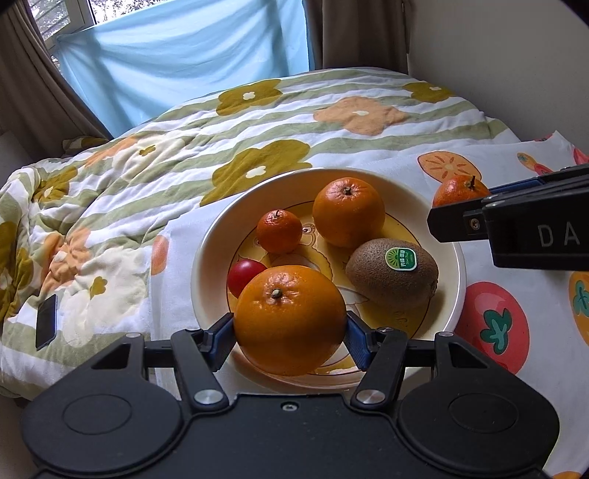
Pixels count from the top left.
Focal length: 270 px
the surface at x=189, y=377 distance to camera: 6.9 centimetres
more distant: the cream bowl located at x=206, y=254 or the kiwi located at x=392, y=278: the cream bowl
depth reading for the large orange located at x=291, y=321: 11.7 centimetres
the flowered quilt located at x=184, y=147 z distance from camera: 78.8 centimetres
